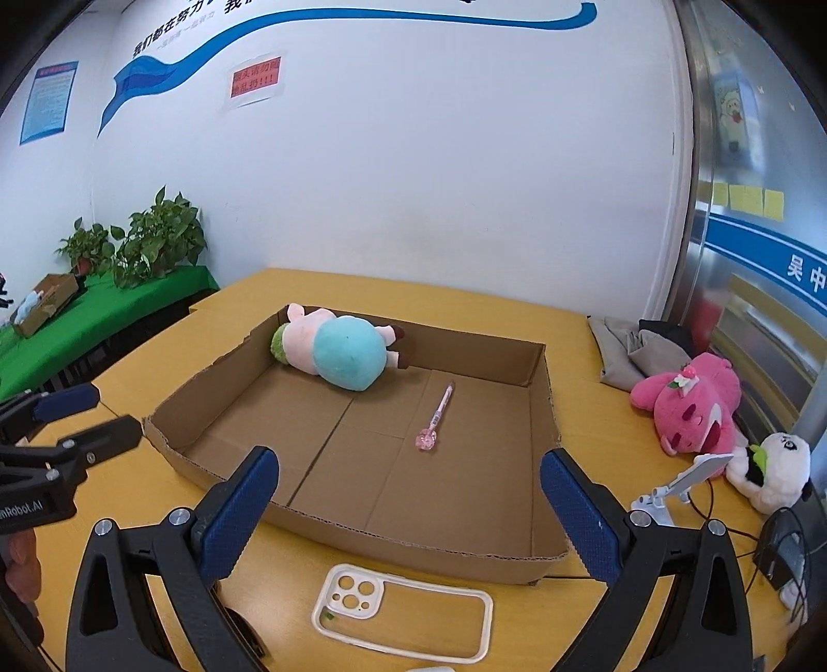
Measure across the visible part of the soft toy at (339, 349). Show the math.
Physical size ≈ 21.5 cm
Opposite edges: (275, 333), (406, 366)
Size in the image = √((406 − 275)² + (366 − 333)²) = 135 px
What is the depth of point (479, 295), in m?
0.927
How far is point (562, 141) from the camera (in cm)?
65.7
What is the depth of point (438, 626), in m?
0.201
